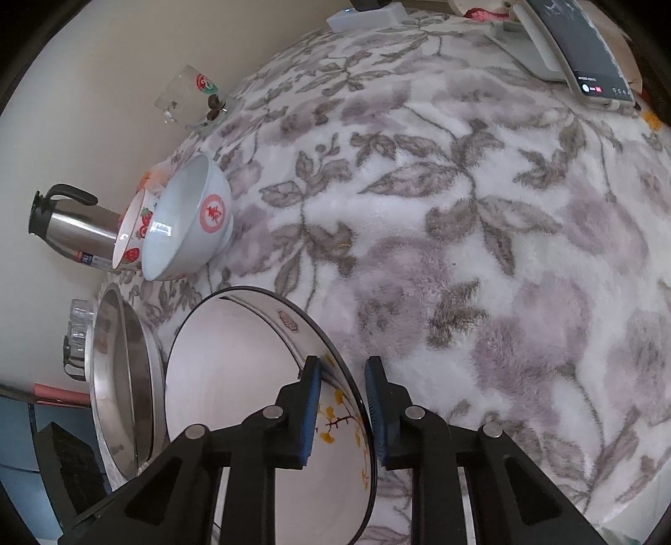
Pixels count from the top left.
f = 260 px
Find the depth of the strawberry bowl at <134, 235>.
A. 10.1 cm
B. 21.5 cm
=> B
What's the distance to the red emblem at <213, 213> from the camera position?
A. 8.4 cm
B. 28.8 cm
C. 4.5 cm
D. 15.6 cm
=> D
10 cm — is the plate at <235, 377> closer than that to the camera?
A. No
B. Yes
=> A
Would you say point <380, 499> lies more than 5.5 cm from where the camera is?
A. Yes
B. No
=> A
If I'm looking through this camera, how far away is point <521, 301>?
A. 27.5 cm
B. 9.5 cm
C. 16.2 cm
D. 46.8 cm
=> B
